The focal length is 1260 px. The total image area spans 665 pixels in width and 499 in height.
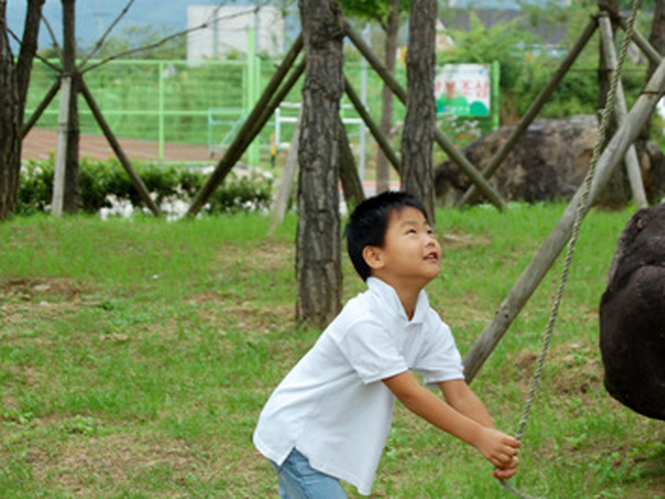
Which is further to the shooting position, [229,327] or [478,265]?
[478,265]

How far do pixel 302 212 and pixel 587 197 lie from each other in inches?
141

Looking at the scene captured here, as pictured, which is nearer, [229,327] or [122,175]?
[229,327]

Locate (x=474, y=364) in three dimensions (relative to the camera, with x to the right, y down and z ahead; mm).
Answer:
(675, 545, 5979)

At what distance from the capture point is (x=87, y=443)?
5459mm

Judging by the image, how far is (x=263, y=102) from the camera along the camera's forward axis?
11291 mm

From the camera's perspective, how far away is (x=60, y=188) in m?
12.9

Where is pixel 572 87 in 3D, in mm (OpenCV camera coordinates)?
(5292, -3576, 27634)

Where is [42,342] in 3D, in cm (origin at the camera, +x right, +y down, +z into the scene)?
(-167, 53, 734)

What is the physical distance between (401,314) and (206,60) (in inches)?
964

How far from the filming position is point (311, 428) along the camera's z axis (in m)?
3.25

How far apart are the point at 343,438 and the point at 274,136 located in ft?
68.7

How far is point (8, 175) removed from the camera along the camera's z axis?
1166 centimetres

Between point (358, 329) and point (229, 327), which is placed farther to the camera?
point (229, 327)

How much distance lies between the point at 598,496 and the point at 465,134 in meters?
17.9

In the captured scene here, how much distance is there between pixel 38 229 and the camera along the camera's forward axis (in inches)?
445

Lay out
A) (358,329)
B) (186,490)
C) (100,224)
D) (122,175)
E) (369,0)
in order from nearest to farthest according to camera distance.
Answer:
1. (358,329)
2. (186,490)
3. (100,224)
4. (122,175)
5. (369,0)

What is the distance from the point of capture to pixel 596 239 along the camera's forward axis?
399 inches

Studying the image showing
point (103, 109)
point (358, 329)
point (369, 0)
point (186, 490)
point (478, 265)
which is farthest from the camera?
point (103, 109)

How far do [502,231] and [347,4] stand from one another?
7.78 m

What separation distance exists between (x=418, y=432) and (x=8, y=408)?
1919 millimetres

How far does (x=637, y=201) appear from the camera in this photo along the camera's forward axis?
30.5 feet

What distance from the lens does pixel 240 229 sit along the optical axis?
1138 cm
